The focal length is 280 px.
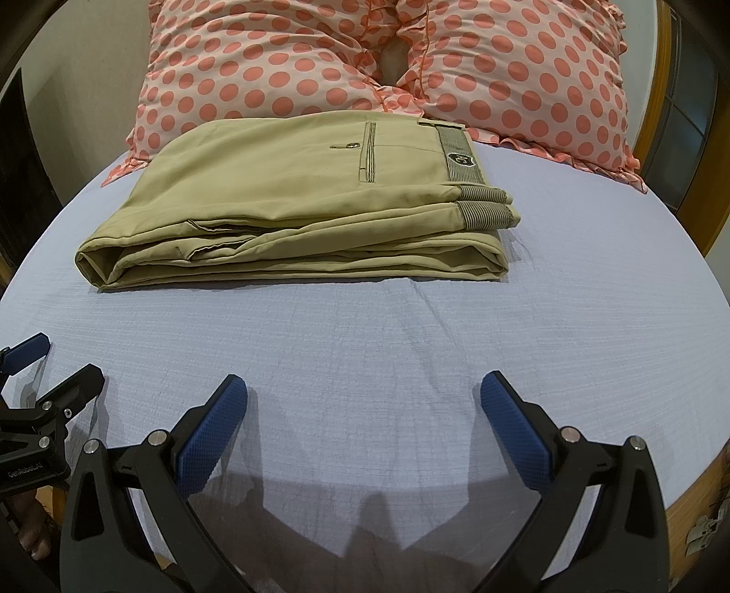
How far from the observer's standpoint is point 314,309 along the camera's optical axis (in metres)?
0.142

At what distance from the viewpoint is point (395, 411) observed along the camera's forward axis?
0.356 ft

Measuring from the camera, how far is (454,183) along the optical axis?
15.2cm

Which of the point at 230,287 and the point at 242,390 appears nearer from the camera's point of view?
the point at 242,390

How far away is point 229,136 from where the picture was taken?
221mm

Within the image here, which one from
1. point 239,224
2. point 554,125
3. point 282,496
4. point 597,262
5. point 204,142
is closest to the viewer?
point 282,496

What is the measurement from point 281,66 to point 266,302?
0.351 m

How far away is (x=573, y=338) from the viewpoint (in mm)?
124

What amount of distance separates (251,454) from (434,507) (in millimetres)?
76

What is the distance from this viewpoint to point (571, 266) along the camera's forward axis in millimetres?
159

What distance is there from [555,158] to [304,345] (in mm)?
406

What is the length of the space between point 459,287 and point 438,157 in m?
0.125

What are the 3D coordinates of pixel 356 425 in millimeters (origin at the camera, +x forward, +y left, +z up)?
(105, 3, -52)

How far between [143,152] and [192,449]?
48.0 cm

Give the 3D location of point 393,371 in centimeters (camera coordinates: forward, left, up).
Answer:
(12.0, -1.2, -3.3)

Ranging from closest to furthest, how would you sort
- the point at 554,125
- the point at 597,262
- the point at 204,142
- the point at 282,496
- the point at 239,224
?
the point at 282,496 < the point at 239,224 < the point at 597,262 < the point at 204,142 < the point at 554,125

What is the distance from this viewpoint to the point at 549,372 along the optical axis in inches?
4.45

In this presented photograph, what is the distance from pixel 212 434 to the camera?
7.4 centimetres

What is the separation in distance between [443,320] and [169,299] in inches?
6.39

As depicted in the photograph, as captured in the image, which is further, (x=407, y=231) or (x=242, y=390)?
(x=407, y=231)

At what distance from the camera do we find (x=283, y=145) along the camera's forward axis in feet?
0.732

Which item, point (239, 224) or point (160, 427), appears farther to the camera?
point (239, 224)

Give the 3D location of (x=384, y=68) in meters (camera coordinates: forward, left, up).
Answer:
(0.376, -0.035, 0.404)
